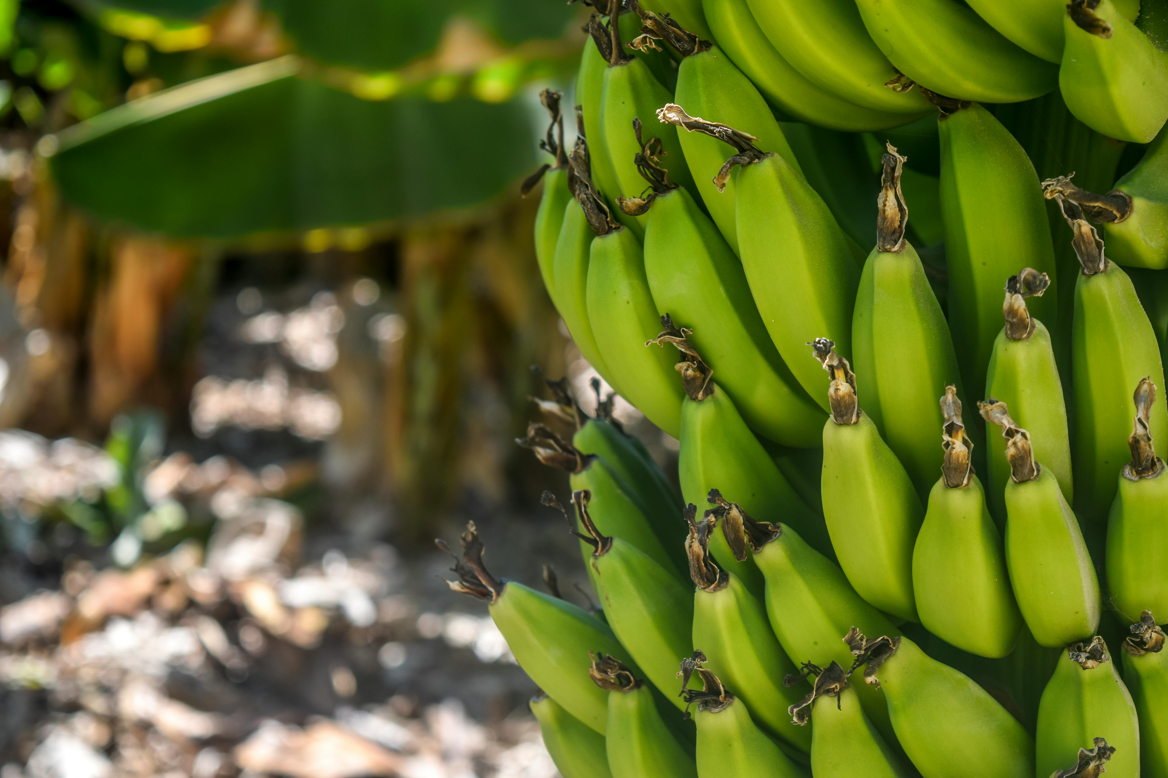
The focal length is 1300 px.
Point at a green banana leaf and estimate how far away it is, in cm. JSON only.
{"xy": [284, 155], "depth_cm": 189.6}
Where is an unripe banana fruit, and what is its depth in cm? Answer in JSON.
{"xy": [964, 556], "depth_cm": 48.3}
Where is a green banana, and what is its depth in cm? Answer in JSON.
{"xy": [901, 342], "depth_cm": 50.0}
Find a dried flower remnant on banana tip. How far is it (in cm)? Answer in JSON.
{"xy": [1142, 436], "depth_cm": 46.7}
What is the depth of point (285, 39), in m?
1.378
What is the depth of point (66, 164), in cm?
190.6
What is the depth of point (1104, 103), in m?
0.481
